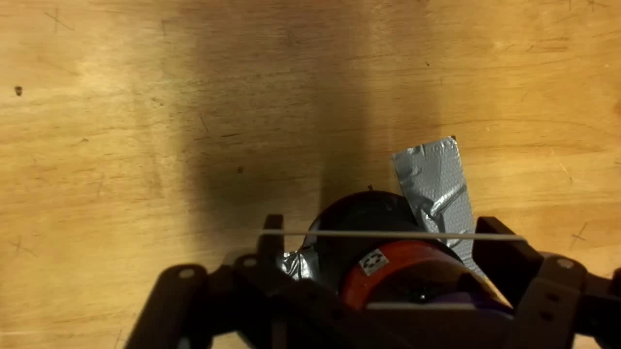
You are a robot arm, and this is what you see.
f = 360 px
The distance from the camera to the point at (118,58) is 22.2 cm.
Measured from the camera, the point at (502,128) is 25.7 cm away.
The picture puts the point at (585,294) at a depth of 10.8 cm.
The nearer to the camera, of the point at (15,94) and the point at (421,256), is the point at (421,256).
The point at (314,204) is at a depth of 25.0 cm.
